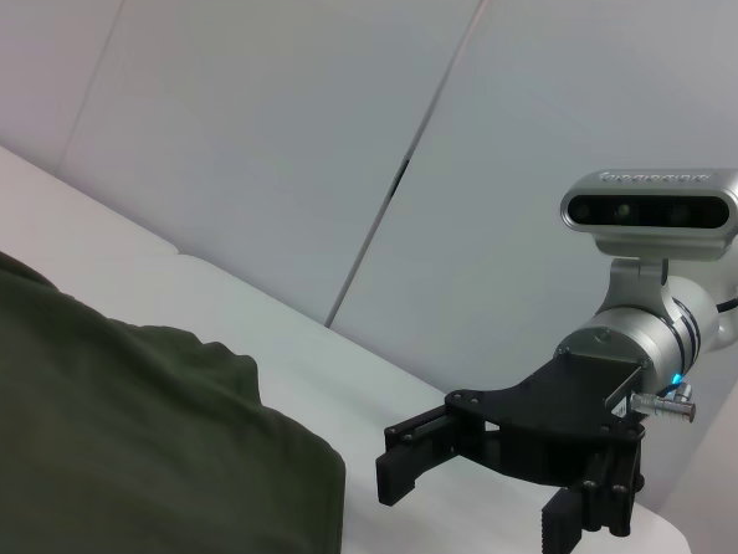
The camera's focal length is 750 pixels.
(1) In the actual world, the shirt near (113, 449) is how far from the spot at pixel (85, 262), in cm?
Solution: About 31.2 cm.
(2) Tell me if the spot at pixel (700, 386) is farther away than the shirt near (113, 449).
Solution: Yes.
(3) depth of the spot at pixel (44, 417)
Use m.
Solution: Roughly 0.400 m from the viewpoint.
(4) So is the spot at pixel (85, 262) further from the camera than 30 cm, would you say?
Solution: Yes.
